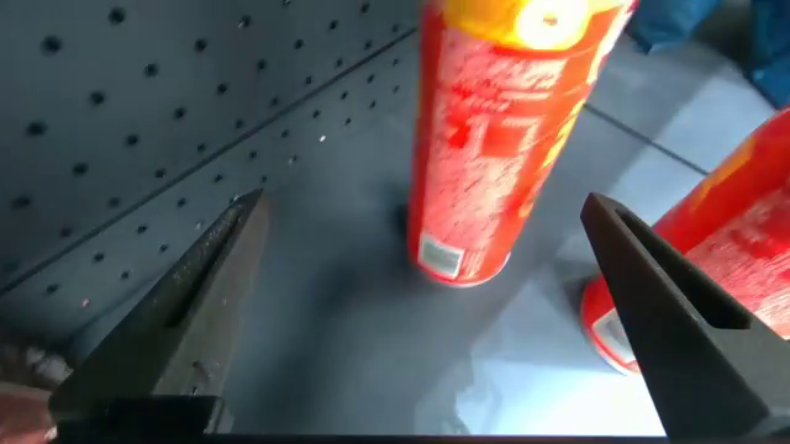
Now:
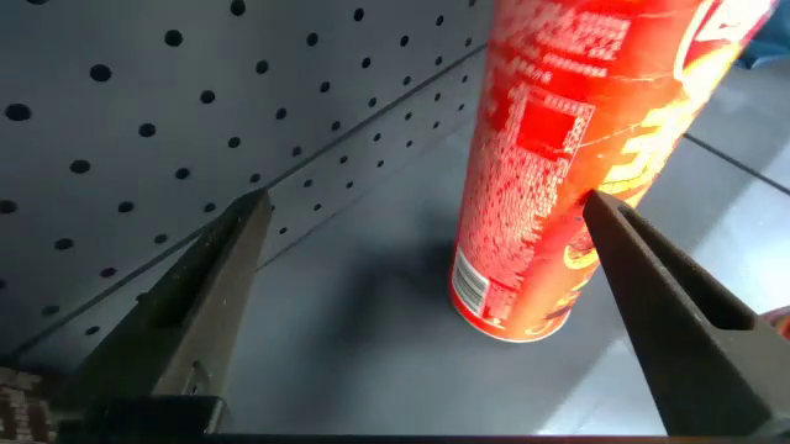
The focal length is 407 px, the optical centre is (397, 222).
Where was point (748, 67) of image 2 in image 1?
[646, 53]
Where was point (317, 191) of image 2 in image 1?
[263, 163]
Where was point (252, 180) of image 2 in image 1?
[199, 148]
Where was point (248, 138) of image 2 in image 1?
[193, 110]
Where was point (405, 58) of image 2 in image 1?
[335, 41]
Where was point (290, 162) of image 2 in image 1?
[233, 133]
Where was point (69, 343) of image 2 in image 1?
[31, 300]
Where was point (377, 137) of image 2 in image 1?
[316, 114]
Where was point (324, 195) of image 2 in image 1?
[270, 167]
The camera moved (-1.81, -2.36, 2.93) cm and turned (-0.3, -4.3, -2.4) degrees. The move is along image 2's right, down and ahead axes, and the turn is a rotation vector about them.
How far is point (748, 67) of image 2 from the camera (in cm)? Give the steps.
Match in image 1: (646, 53)
Lens distortion: small
With the camera's turn undone = (646, 53) rotated by (0.3, 4.3, 2.4) degrees = (698, 53)
Disparity in x = 698 - 748 = -50 px
Pixels from centre = 698 - 397 = 301 px
Depth = (focal length × move right - pixels from centre × move ahead) / disparity = (407 × (-1.81) - 301 × 2.93) / (-50) = (-736.67 - 881.93) / (-50) = -1618.6 / (-50) = 32.4 cm
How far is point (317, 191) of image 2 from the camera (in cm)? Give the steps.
Match in image 1: (263, 163)
Lens distortion: small
With the camera's turn undone = (263, 163) rotated by (0.3, 4.3, 2.4) degrees = (299, 157)
Disparity in y = 157 - 191 = -34 px
Pixels from centre = 157 - 222 = -65 px
Depth = (focal length × move down - pixels from centre × move ahead) / disparity = (407 × (-2.36) - (-65) × 2.93) / (-34) = (-960.52 - (-190.45)) / (-34) = -770.07 / (-34) = 22.6 cm
